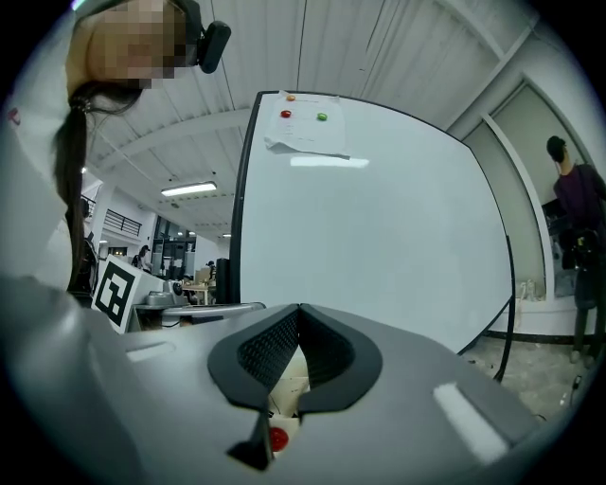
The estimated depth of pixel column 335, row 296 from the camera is 22.8 cm.
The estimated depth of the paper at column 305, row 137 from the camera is 28.8 cm.
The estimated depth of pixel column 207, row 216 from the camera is 295.0 cm.
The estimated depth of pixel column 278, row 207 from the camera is 24.8 cm.
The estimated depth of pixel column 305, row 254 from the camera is 23.7 cm.
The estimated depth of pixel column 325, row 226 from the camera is 24.9 cm.
